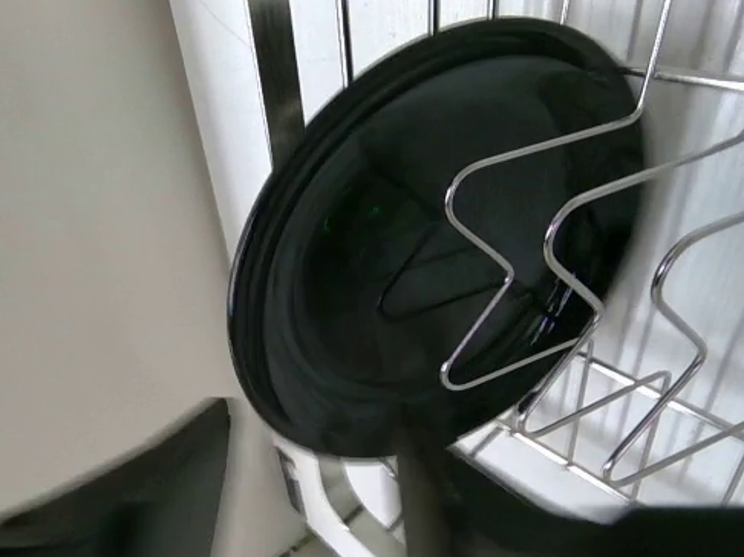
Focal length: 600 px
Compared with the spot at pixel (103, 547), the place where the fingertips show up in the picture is higher.
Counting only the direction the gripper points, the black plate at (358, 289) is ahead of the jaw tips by 1.6 inches.
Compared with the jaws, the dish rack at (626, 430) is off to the right.
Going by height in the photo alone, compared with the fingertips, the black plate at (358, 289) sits higher.
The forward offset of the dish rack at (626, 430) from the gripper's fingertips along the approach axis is 2.4 inches.
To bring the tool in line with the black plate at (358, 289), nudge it right.
